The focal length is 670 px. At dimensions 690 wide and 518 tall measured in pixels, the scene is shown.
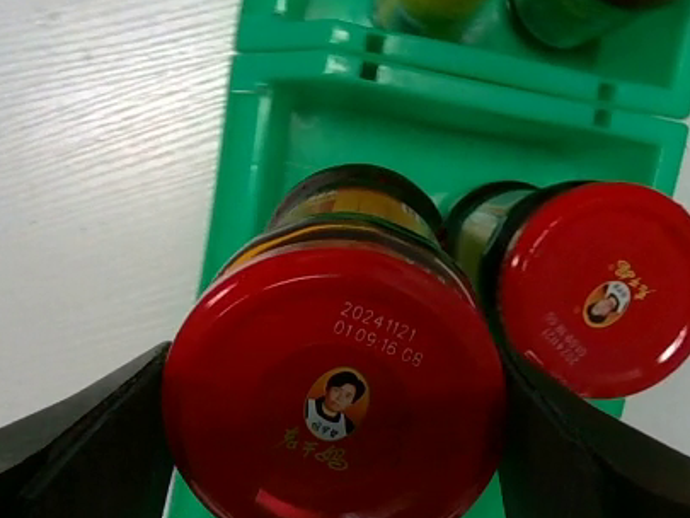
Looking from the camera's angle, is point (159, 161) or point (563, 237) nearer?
point (563, 237)

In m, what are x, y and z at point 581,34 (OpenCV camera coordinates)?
(0.099, -0.093, 0.278)

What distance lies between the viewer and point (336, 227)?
136mm

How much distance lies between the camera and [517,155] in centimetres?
32.3

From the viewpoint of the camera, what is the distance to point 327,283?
118 millimetres

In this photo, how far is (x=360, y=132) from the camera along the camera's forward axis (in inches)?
12.58

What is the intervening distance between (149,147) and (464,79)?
154mm

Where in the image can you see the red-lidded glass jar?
[333, 397]

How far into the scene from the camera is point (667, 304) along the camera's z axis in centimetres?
19.6

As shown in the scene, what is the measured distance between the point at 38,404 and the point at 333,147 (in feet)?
0.630

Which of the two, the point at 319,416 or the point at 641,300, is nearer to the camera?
the point at 319,416

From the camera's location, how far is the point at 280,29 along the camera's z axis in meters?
0.262

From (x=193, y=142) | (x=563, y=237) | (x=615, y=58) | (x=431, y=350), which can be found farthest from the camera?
(x=193, y=142)

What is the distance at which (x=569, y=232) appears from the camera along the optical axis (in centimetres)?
19.3

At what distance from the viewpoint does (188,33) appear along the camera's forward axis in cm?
31.4

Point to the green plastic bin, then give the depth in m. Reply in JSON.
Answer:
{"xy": [305, 40], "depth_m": 0.253}

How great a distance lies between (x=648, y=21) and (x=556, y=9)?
0.038 m

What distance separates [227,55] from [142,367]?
0.221 metres

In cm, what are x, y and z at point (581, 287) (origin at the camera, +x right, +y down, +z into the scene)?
(7.0, 0.8, 19.4)
